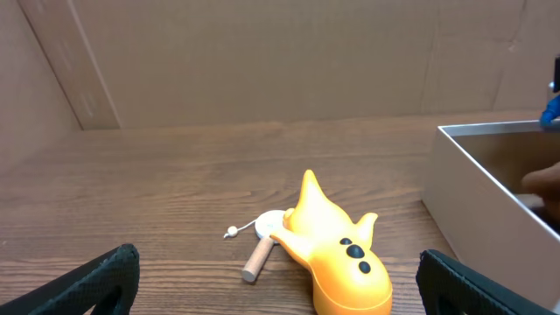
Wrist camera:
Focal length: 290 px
Put a dot at the midpoint of the brown plush seen at 541,180 and the yellow plastic whale-shaped toy seen at 327,241: is the yellow plastic whale-shaped toy seen at 327,241 to the dot's left or right? Answer: left
Nudging the brown plush seen at 541,180 sideways with fingers on its right side in the camera's view: away from the gripper or toward the gripper? Answer: toward the gripper
